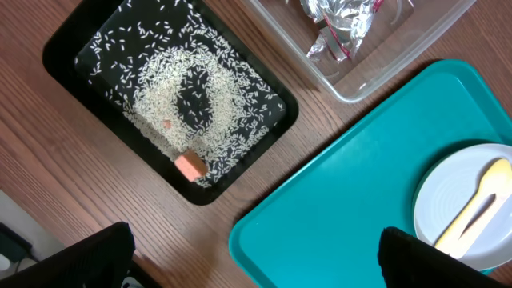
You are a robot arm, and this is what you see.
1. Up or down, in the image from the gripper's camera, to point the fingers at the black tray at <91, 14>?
up
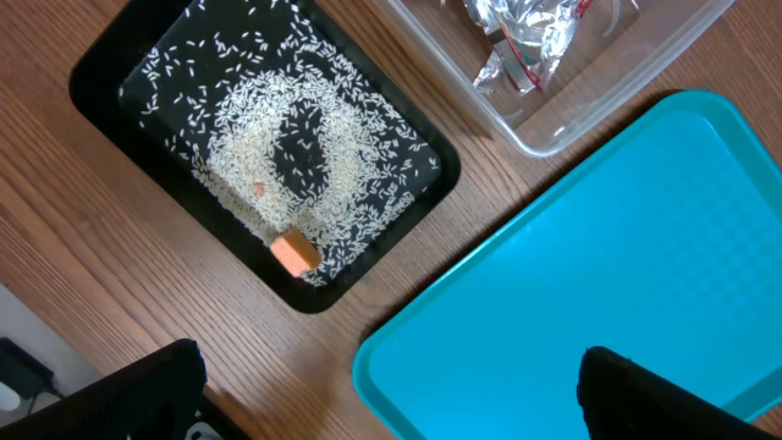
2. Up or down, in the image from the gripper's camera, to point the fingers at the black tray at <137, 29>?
up
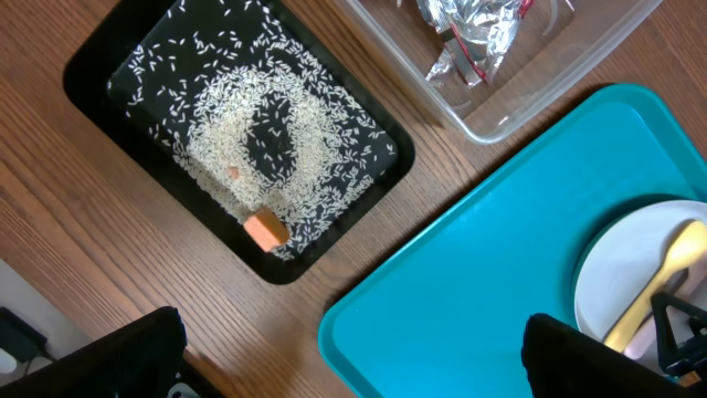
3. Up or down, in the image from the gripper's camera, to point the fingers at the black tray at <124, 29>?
up
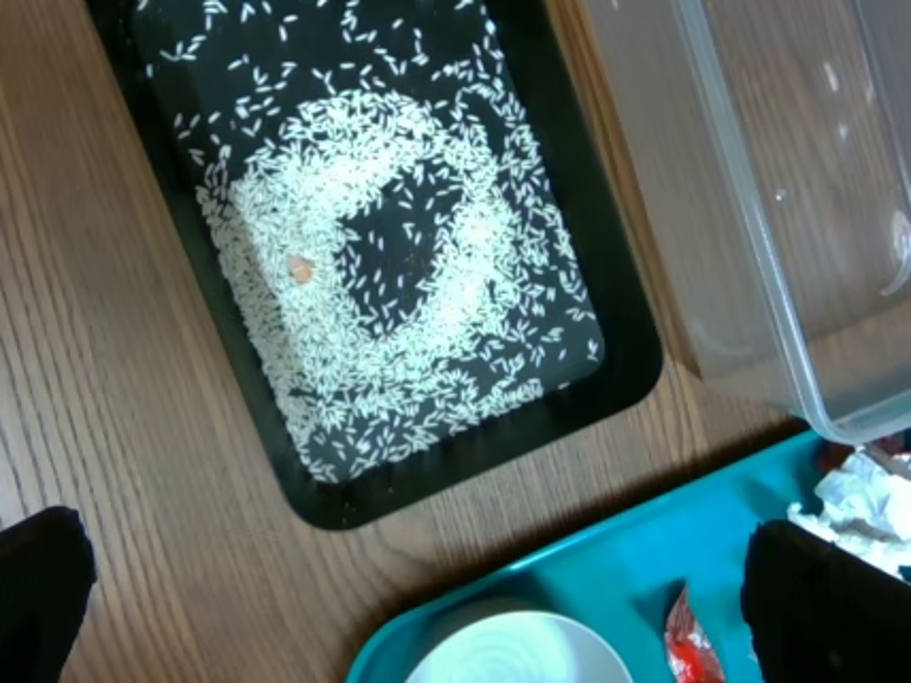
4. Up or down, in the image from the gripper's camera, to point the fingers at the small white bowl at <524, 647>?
down
